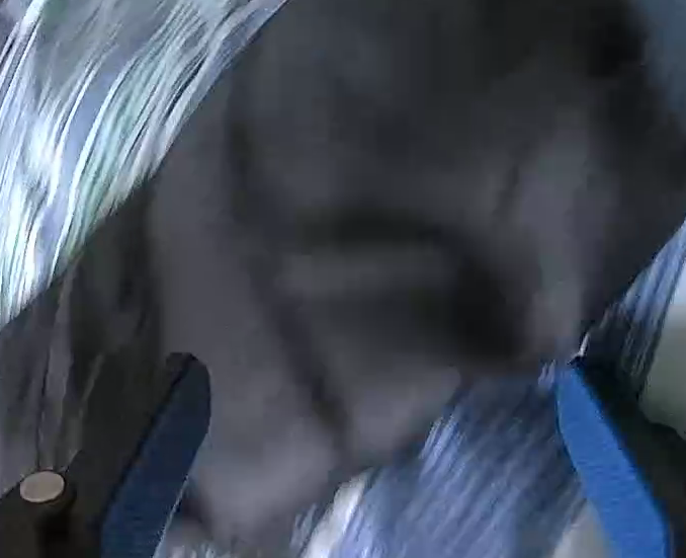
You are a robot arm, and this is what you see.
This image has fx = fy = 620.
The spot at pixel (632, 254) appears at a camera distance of 105 millimetres.
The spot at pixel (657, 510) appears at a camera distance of 70 millimetres.
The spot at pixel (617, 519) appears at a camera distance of 81 millimetres.
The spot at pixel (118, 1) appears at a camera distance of 523 millimetres.
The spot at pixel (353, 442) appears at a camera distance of 133 millimetres.
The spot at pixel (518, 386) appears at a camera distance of 119 millimetres.
